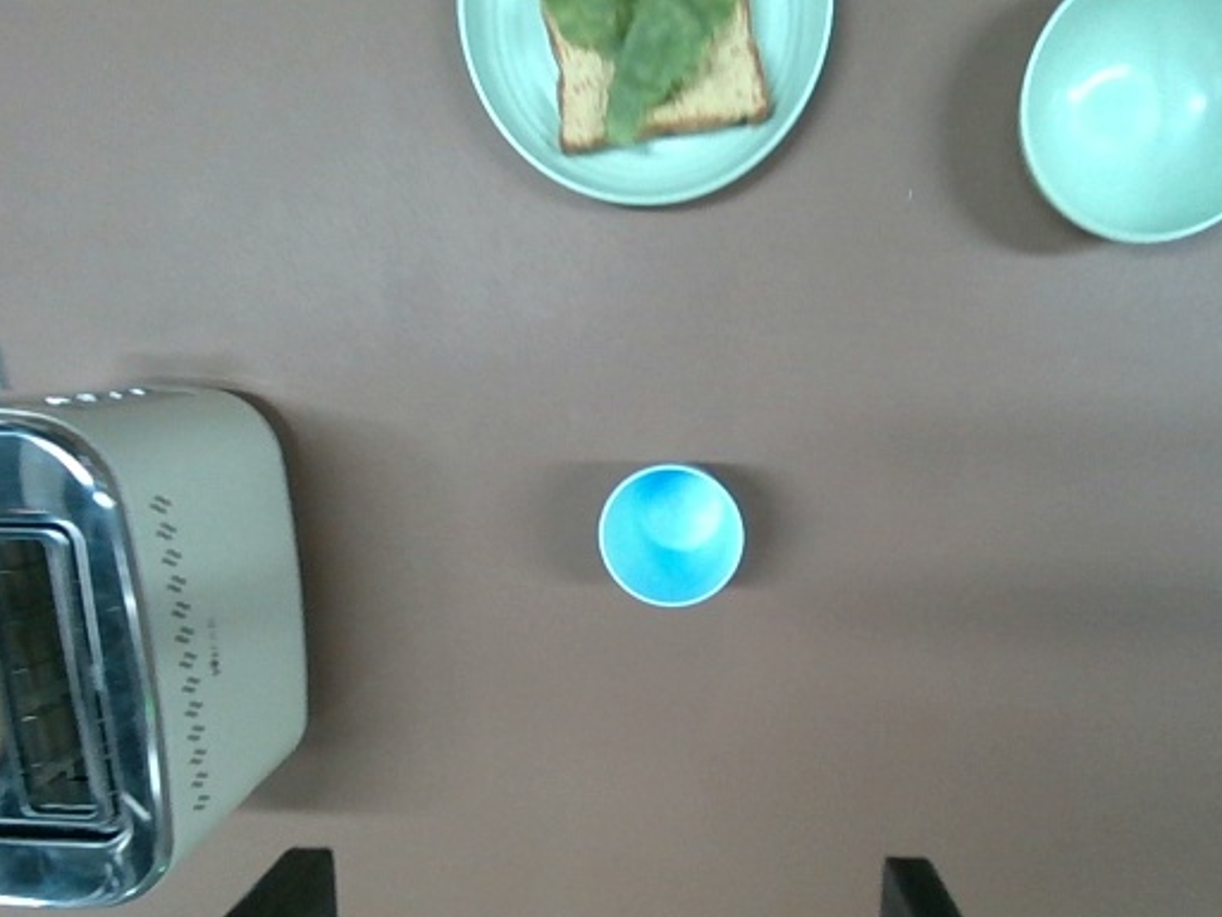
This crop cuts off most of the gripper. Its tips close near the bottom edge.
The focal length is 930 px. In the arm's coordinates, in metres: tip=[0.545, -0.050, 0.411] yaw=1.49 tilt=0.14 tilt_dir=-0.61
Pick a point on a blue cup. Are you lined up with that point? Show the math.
Blue cup: at (669, 524)
Going straight down, the gripper lands at: (699, 518)
Offset right in the image ≈ -0.019 m
Offset up in the image ≈ -0.004 m
Image right, in the arm's axes = (cos(yaw), sin(yaw)) = (cos(1.49), sin(1.49)) = (0.081, 0.997)
Image up, in the arm's axes = (-sin(yaw), cos(yaw)) = (-0.997, 0.081)
Move = offset right × image right + offset up × image up = -0.019 × (0.081, 0.997) + (-0.004) × (-0.997, 0.081) = (0.002, -0.019) m
Goal = tip + move = (0.545, -0.050) + (0.002, -0.019) = (0.547, -0.069) m
Distance to move = √(0.002² + (-0.019)²) = 0.019 m
Lined up (within 0.02 m)? 0.019 < 0.02, so yes
